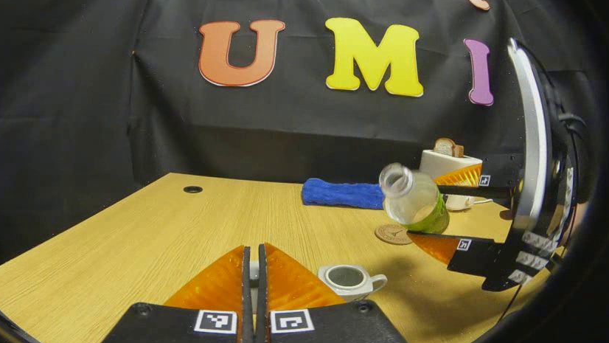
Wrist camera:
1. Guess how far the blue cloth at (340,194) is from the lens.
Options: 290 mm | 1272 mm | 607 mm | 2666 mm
607 mm
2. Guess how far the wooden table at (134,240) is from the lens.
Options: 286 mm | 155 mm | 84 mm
286 mm
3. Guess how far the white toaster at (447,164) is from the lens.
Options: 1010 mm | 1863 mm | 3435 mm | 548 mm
548 mm
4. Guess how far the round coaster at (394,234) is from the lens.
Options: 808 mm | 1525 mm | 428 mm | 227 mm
428 mm
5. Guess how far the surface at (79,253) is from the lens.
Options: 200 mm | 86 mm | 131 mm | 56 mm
200 mm
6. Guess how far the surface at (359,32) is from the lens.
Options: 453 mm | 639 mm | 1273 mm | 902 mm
639 mm
